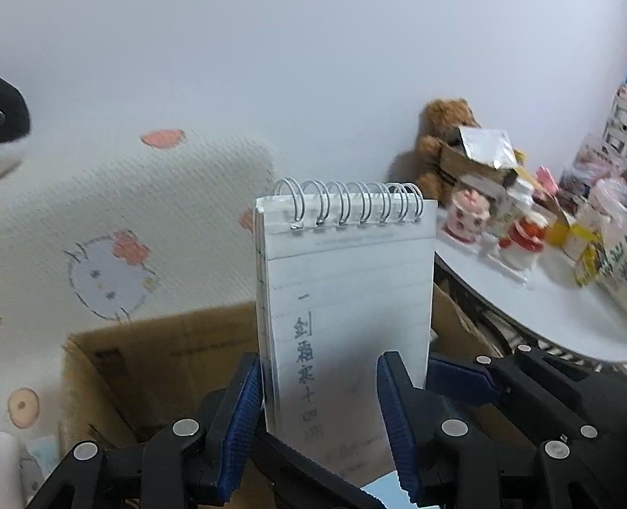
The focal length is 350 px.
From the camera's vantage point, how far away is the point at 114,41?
334 millimetres

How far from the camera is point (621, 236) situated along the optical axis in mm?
476

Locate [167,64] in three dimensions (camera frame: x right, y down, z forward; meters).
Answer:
(-0.197, -0.257, 0.396)

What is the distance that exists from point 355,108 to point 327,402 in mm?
600

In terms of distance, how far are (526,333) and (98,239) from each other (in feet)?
1.918

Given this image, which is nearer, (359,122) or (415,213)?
(415,213)

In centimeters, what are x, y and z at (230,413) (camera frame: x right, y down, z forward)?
(-2.1, 4.0, 8.1)

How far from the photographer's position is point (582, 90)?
1104 millimetres

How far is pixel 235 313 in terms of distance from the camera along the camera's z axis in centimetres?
25.0

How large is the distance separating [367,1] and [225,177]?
40.6cm

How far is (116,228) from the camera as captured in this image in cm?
35.0

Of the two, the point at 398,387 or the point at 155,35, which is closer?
the point at 398,387

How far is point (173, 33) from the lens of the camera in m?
0.373

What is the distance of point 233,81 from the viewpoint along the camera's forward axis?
0.465m

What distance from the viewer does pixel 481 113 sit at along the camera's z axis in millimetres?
820

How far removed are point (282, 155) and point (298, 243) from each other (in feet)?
1.694

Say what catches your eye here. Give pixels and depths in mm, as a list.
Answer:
- open cardboard box [135, 366]: 231 mm
- teddy bear [443, 132]: 724 mm
- white round table [535, 315]: 481 mm
- spiral notepad [352, 292]: 118 mm

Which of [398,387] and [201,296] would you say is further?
[201,296]
